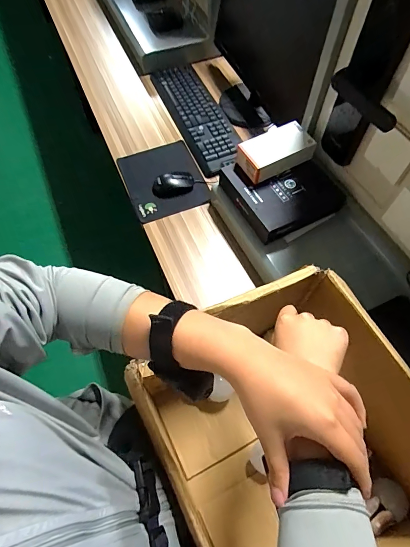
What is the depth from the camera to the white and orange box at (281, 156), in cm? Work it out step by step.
Edge pixels: (240, 168), (310, 135)
Physical span across the view ≈ 17.1 cm
Span in pixels = √((310 − 240)² + (168 − 135)²) = 77 px
Focal length ≈ 340 px
Distance from the camera = focal length × physical span / span in pixels = 340 × 17.1 / 77 = 75.5 cm
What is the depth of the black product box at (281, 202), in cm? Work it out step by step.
Edge pixels: (225, 194), (344, 195)
Physical span across the view ≈ 27.0 cm
Span in pixels = √((344 − 225)² + (195 − 194)²) = 119 px
Distance from the camera = focal length × physical span / span in pixels = 340 × 27.0 / 119 = 77.1 cm
